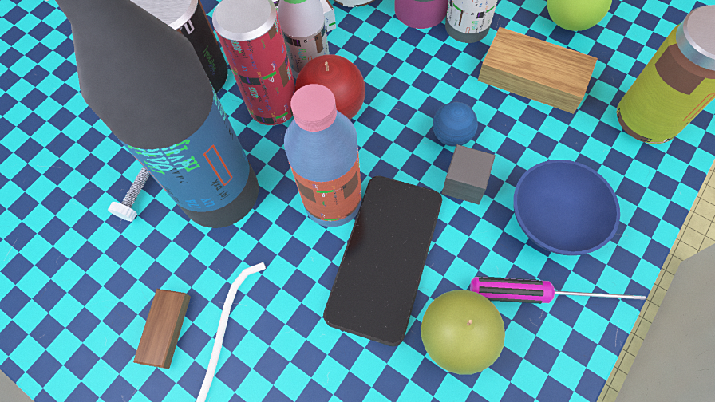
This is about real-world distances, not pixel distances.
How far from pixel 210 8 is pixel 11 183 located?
0.284 metres

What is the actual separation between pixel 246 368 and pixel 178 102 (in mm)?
232

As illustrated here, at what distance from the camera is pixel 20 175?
20.40 inches

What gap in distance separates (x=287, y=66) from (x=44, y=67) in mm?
303

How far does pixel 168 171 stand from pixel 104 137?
0.201 m

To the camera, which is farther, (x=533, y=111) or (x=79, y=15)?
(x=533, y=111)

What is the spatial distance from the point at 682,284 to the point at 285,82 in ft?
3.701

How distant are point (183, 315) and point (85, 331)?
88 mm

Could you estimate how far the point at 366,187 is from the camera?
1.608 ft

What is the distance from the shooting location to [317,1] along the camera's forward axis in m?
0.473

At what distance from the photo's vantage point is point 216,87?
539mm

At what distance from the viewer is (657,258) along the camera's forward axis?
0.458m

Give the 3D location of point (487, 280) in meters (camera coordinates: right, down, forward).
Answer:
(0.111, 0.067, 0.437)

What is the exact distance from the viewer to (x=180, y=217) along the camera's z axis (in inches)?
19.39

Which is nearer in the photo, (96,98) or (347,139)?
(96,98)

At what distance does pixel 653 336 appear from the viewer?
1.173m

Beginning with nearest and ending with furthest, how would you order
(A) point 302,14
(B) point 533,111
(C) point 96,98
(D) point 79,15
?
1. (D) point 79,15
2. (C) point 96,98
3. (A) point 302,14
4. (B) point 533,111

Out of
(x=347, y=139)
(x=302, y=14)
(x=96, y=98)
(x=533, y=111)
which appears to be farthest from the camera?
(x=533, y=111)

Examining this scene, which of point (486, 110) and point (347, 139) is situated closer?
point (347, 139)

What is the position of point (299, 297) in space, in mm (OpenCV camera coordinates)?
(-51, 86, 456)

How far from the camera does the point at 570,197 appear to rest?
480mm

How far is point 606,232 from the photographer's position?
0.446 m

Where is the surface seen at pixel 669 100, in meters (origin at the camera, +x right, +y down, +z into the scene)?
(0.269, -0.086, 0.443)
